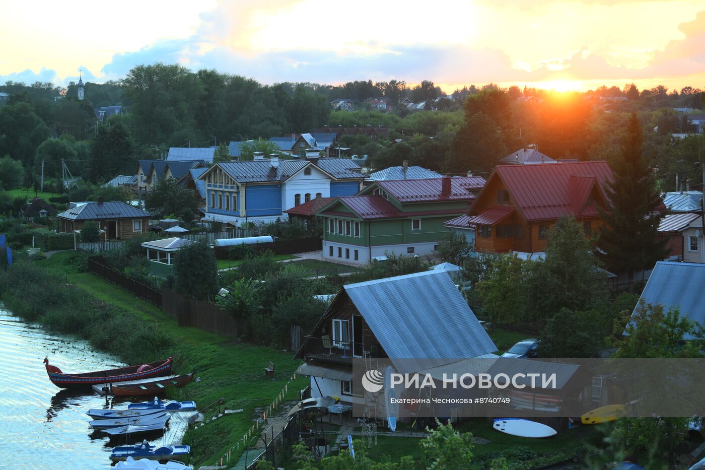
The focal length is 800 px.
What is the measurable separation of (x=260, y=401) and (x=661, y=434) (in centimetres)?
1387

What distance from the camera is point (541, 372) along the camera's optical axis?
24.4 metres

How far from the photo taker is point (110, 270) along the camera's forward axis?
51500 mm

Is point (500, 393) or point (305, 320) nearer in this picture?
point (500, 393)

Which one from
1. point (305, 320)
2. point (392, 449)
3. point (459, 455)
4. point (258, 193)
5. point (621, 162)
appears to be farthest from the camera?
point (258, 193)

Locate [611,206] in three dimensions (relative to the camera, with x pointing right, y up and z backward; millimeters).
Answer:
(14840, 1615, -45906)

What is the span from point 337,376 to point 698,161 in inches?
2230

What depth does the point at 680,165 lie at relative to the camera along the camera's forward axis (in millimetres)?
73562

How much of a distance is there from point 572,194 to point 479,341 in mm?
24588

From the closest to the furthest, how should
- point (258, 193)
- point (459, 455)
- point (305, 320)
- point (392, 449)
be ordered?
point (459, 455), point (392, 449), point (305, 320), point (258, 193)

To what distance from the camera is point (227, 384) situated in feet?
101

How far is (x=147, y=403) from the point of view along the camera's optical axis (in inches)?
1172

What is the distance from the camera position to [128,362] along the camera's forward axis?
122 feet

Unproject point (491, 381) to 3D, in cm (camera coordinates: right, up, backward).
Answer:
(428, -453, -2475)

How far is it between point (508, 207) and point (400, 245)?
31.8 feet

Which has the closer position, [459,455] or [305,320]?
[459,455]

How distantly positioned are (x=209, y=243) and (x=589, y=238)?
97.7ft

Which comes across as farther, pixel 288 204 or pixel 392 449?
pixel 288 204

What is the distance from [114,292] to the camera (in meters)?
48.7

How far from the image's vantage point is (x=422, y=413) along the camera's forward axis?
24.5 meters

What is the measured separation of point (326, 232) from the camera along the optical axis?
5784 centimetres

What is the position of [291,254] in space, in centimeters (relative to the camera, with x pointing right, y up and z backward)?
(-455, -142, -5956)

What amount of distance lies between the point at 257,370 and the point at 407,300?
8.72 m
